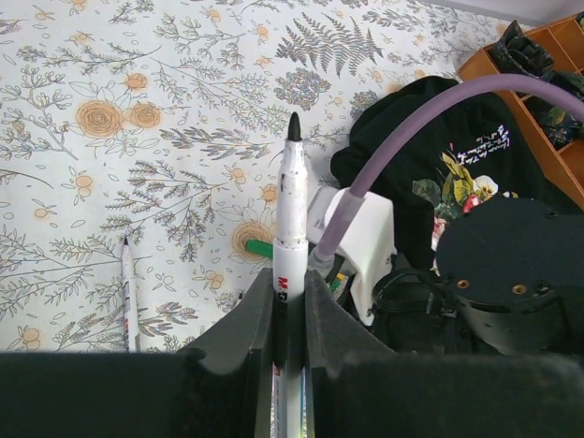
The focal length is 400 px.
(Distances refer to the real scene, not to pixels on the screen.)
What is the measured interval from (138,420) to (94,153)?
380 millimetres

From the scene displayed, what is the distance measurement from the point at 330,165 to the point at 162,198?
0.166m

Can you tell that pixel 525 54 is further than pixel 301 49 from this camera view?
Yes

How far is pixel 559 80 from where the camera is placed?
1.777ft

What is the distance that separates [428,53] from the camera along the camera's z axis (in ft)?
1.878

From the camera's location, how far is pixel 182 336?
0.336 m

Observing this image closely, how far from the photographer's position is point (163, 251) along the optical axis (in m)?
0.355

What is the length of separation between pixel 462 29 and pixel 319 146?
1.185ft

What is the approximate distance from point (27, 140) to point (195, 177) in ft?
0.472

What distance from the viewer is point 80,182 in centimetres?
35.1

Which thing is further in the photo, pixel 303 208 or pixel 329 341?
pixel 303 208

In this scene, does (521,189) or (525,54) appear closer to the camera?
(521,189)

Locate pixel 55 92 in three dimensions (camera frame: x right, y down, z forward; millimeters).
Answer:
(-217, -116, 371)

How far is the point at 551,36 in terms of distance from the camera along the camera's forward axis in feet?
2.005

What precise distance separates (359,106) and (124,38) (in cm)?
27.0

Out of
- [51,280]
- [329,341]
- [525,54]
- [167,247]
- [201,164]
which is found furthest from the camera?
[525,54]

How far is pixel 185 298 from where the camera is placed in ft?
1.140

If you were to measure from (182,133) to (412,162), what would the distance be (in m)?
0.237

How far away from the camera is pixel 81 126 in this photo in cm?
36.8

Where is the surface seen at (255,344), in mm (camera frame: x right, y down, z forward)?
(-7, 25, 79)

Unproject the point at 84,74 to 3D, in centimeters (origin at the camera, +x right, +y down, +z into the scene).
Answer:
(-19.9, -13.8, 38.7)

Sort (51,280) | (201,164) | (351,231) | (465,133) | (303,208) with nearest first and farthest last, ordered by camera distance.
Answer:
(303,208) < (351,231) < (51,280) < (201,164) < (465,133)

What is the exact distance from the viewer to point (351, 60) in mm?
515
